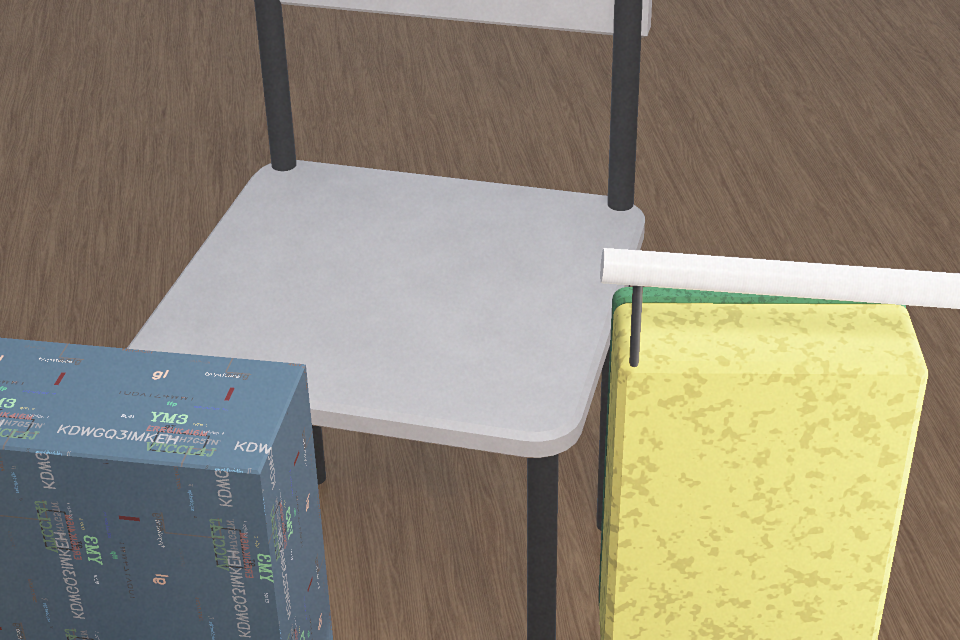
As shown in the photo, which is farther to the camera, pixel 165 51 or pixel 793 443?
pixel 165 51

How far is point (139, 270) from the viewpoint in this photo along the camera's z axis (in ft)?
8.056

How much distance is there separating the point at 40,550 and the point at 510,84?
2.515 meters

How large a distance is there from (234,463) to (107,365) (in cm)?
6.5

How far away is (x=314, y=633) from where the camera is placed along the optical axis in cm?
53.4

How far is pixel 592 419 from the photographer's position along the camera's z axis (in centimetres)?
214.2

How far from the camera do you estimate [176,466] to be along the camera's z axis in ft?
1.493

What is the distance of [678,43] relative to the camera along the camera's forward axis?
3.070 m

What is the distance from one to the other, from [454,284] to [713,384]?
1.225 meters

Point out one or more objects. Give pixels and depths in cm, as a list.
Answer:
- sponge (755, 465): 38.1 cm

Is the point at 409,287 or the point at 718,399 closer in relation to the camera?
the point at 718,399

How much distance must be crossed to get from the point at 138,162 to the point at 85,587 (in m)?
2.311

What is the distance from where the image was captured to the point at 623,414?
0.374 meters

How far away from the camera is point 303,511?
0.505 metres

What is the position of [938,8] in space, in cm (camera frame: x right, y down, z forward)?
(90.9, -61.8, 317.9)

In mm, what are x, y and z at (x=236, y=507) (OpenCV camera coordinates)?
(-70, 54, 461)

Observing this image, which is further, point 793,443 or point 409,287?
point 409,287

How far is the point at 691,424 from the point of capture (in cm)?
37.4
